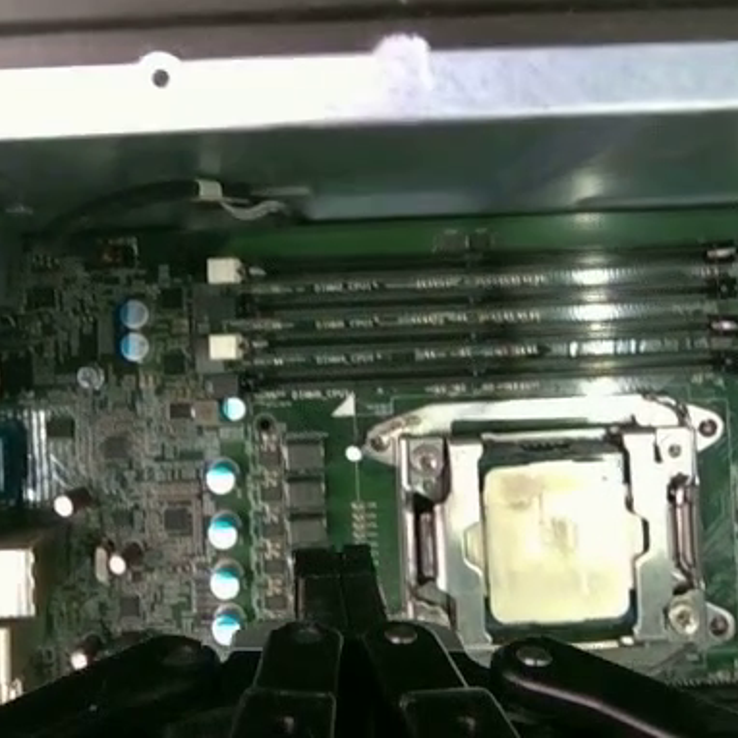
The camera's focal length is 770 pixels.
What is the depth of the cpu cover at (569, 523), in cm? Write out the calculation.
True size ≈ 8.2 cm
Opposite edges: (400, 531), (698, 517)
Size in pixels = √((698 − 400)² + (531 − 517)²) = 298 px
Depth = focal length × true size / size in pixels = 770 × 8.2 / 298 = 21.2 cm
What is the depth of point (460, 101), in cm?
7.2
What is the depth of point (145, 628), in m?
0.217
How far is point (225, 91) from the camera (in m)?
0.073
